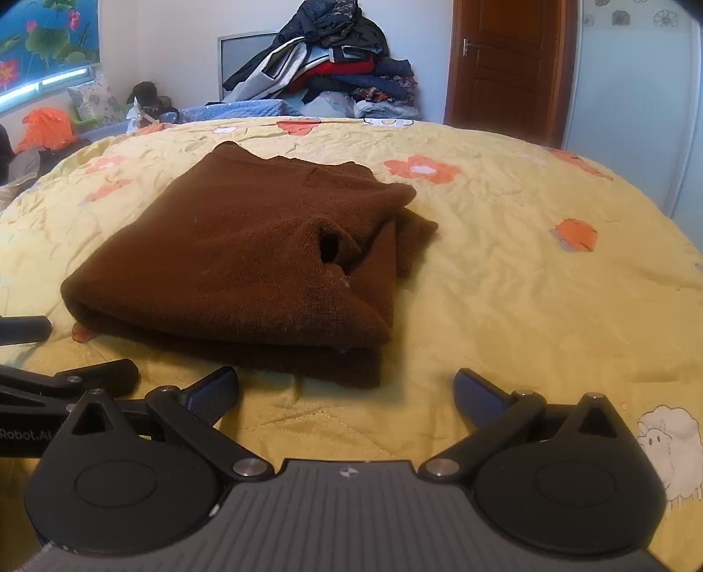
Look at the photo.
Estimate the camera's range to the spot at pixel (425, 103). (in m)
The spot at pixel (425, 103) is at a depth of 2.127 m.
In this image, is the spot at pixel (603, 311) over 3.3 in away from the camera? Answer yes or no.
yes
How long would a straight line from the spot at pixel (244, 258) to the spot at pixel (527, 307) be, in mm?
The direct distance between the spot at pixel (244, 258) and the spot at pixel (527, 307) works out to 174 mm.
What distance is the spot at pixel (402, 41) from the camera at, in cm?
The range from the camera to the spot at pixel (402, 41) is 184.5 cm.
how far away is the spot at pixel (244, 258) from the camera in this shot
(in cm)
From the lens, the spot at pixel (244, 258) is about 16.0 cm away.
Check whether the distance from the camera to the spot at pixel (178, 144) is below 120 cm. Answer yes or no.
yes
